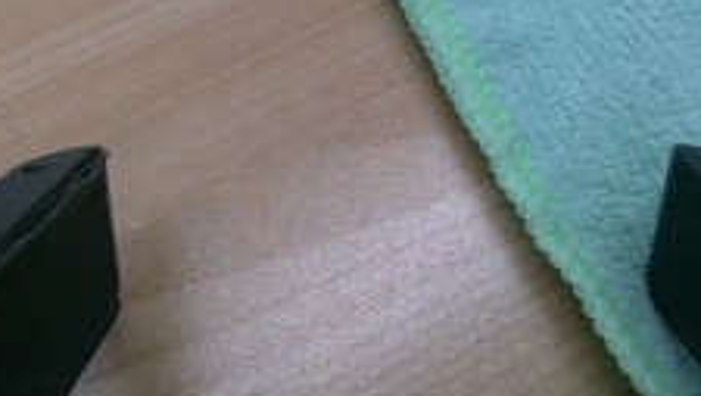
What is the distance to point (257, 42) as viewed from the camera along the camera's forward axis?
123 mm

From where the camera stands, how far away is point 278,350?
102mm

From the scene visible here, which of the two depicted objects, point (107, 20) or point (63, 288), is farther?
point (107, 20)

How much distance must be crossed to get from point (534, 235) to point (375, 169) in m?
0.028

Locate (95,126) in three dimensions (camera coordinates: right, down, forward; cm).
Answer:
(-4.5, -1.3, 11.7)

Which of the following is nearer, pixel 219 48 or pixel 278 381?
pixel 278 381

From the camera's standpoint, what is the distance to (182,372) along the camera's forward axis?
0.332 ft

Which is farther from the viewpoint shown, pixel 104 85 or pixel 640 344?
pixel 104 85

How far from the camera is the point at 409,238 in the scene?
108mm

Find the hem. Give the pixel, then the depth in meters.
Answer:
(493, 138), 0.110 meters

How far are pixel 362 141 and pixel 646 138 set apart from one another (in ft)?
0.149

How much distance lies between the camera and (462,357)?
0.101m

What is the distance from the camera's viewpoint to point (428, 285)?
105mm

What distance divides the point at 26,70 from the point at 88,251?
0.178 feet

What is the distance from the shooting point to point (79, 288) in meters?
0.083

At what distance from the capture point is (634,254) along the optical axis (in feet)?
0.323

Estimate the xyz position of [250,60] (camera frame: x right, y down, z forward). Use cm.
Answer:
(-1.8, -2.5, 12.2)

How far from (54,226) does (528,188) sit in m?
0.068
